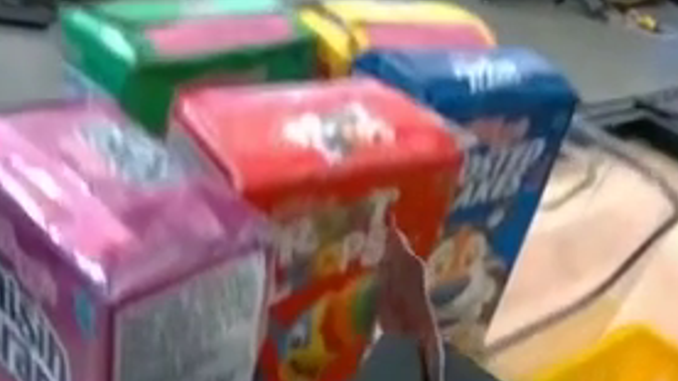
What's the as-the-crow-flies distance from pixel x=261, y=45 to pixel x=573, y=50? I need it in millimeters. approximately 3591 mm
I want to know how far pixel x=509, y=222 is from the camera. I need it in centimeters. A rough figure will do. approximately 29 cm
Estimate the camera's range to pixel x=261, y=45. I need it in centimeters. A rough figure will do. approximately 25 cm
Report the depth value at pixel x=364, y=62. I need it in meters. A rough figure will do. approximately 0.25 m
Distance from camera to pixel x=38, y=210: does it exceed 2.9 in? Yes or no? yes
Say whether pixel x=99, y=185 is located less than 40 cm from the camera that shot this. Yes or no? yes
